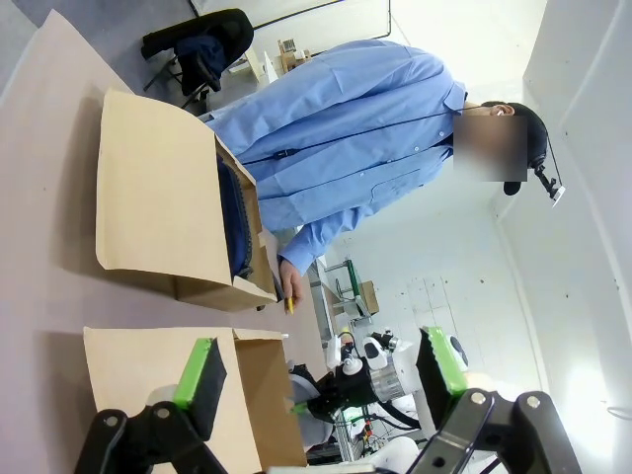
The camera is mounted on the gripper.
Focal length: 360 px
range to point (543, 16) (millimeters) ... 2288
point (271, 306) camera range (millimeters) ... 825
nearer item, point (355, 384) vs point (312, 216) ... point (355, 384)
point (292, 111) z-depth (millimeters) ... 741
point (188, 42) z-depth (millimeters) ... 1718
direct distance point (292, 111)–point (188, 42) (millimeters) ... 1451
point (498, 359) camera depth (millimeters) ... 3526
